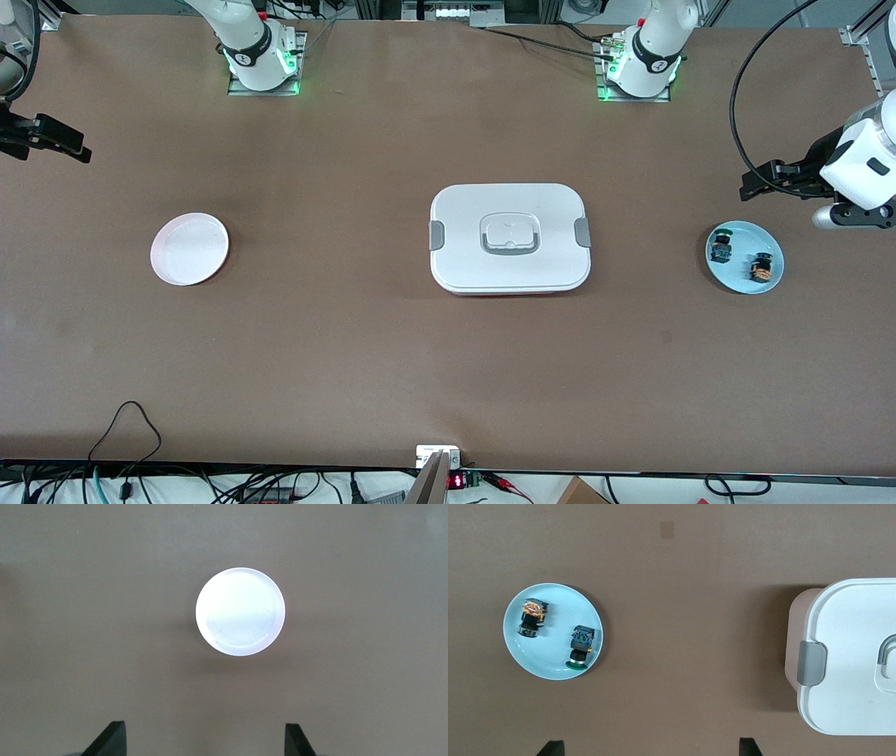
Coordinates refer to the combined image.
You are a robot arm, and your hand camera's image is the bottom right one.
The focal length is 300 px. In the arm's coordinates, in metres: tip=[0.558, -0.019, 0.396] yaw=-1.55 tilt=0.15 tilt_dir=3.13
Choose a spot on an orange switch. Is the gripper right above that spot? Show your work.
Orange switch: at (533, 615)
Where the gripper would land: (667, 615)
Gap right in the picture ≈ -0.241 m
Gap up in the picture ≈ 0.008 m
Picture right, in the arm's axes = (cos(yaw), sin(yaw)) = (cos(-1.55), sin(-1.55)) = (0.021, -1.000)
Picture up, in the arm's axes = (-sin(yaw), cos(yaw)) = (1.000, 0.021)
Move = gap right · picture right + gap up · picture up = -0.241 · (0.021, -1.000) + 0.008 · (1.000, 0.021) = (0.003, 0.241) m
Target = tip + move = (0.558, -0.019) + (0.003, 0.241) = (0.561, 0.222) m
Distance to move = √(0.003² + 0.241²) = 0.241 m
Lined up (within 0.02 m)? 0.241 ≥ 0.02, so no
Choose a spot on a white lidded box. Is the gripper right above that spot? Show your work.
White lidded box: at (860, 660)
Where the gripper would land: (667, 615)
Gap right in the picture ≈ 0.275 m
Gap up in the picture ≈ -0.041 m
Picture right, in the arm's axes = (cos(yaw), sin(yaw)) = (cos(-1.55), sin(-1.55)) = (0.021, -1.000)
Picture up, in the arm's axes = (-sin(yaw), cos(yaw)) = (1.000, 0.021)
Move = gap right · picture right + gap up · picture up = 0.275 · (0.021, -1.000) + (-0.041) · (1.000, 0.021) = (-0.035, -0.276) m
Target = tip + move = (0.558, -0.019) + (-0.035, -0.276) = (0.523, -0.295) m
Distance to move = √((-0.035)² + (-0.276)²) = 0.278 m
Lined up (within 0.02 m)? 0.278 ≥ 0.02, so no
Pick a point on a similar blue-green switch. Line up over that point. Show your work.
Similar blue-green switch: at (581, 643)
Where the gripper would land: (667, 615)
Gap right in the picture ≈ -0.158 m
Gap up in the picture ≈ -0.045 m
Picture right, in the arm's axes = (cos(yaw), sin(yaw)) = (cos(-1.55), sin(-1.55)) = (0.021, -1.000)
Picture up, in the arm's axes = (-sin(yaw), cos(yaw)) = (1.000, 0.021)
Move = gap right · picture right + gap up · picture up = -0.158 · (0.021, -1.000) + (-0.045) · (1.000, 0.021) = (-0.048, 0.157) m
Target = tip + move = (0.558, -0.019) + (-0.048, 0.157) = (0.510, 0.138) m
Distance to move = √((-0.048)² + 0.157²) = 0.164 m
Lined up to begin with (within 0.02 m)? 0.164 ≥ 0.02, so no
